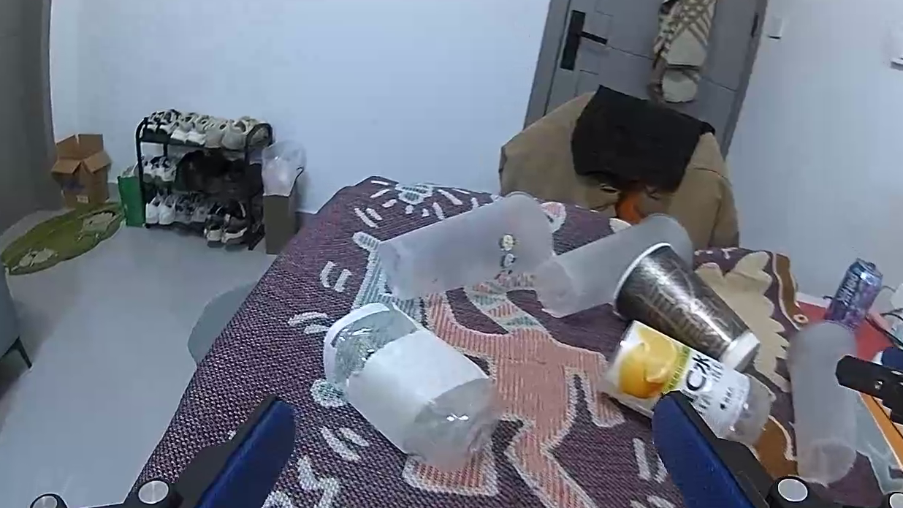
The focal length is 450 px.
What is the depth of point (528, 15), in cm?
149.2
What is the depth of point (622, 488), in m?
0.264
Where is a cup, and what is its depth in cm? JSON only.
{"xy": [660, 293], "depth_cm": 38.6}
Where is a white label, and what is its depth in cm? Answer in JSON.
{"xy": [416, 369], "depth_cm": 24.9}
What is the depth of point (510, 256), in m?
0.425
